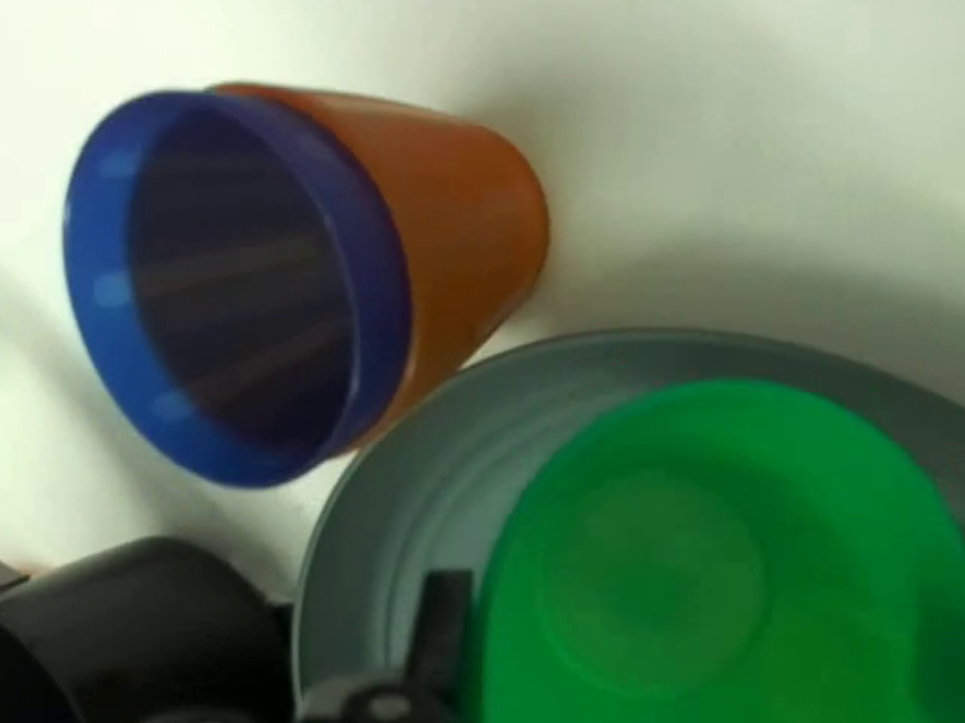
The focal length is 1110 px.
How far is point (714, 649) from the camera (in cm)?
17.3
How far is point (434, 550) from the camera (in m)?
0.314
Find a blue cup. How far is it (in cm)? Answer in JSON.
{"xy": [235, 267], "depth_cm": 24.8}
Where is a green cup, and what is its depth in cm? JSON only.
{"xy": [727, 649], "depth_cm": 17.2}
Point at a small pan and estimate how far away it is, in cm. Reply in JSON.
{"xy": [135, 634], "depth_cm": 33.2}
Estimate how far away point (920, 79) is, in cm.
21.8
